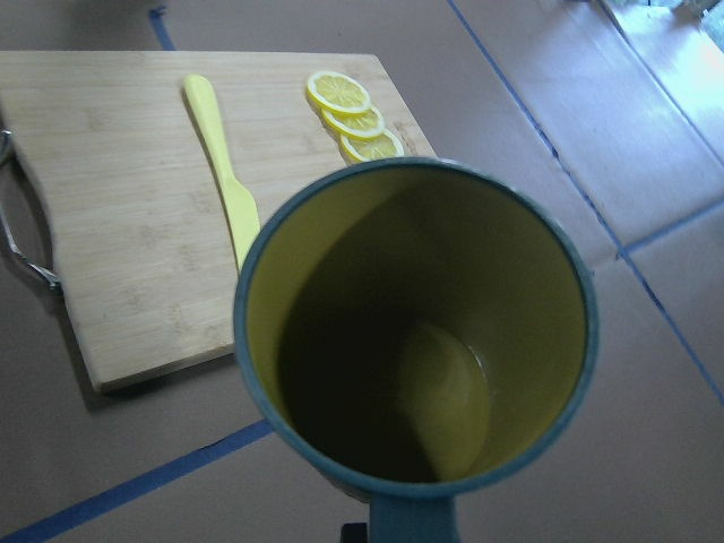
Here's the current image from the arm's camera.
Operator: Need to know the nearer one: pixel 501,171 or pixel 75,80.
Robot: Pixel 75,80
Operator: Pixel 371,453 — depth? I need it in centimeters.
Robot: ~17.1 cm
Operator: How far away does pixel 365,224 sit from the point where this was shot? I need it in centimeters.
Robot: ~14.1 cm
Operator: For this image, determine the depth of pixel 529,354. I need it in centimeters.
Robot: ~14.1 cm
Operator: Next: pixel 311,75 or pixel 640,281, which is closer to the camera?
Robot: Pixel 311,75
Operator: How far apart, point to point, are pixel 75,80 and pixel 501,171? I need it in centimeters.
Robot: ~39.8 cm
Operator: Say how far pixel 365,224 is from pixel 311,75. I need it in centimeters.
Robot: ~37.1 cm
